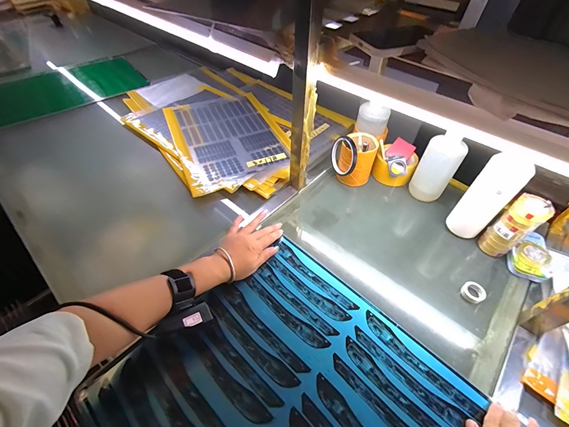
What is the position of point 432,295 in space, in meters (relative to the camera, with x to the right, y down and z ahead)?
(0.271, 0.150, 0.494)

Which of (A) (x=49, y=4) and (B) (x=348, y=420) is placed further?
(A) (x=49, y=4)

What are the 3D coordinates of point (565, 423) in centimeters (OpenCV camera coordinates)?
(38.0, 28.3, 36.4)

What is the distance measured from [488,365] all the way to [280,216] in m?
0.440

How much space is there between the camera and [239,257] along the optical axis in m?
0.474

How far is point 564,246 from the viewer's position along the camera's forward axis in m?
0.565

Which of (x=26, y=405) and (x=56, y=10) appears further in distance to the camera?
(x=56, y=10)

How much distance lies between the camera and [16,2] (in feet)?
3.219

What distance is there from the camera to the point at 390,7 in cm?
54.2

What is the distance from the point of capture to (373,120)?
62.4cm

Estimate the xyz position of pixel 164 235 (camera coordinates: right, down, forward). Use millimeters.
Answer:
(-280, 51, 630)

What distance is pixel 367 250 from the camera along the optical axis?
554mm

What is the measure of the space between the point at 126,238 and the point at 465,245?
74.4cm

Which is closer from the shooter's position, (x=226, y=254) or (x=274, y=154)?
(x=226, y=254)

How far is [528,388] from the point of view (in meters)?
0.398

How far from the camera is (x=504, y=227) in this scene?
489 millimetres

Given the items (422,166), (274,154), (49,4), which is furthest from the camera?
(49,4)

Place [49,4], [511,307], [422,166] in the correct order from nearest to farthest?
[511,307]
[422,166]
[49,4]

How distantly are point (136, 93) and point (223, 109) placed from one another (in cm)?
30.0

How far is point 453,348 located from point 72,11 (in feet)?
5.943

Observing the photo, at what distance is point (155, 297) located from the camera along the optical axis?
0.383 m

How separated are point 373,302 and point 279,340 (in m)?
0.179

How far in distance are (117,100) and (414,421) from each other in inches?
43.47
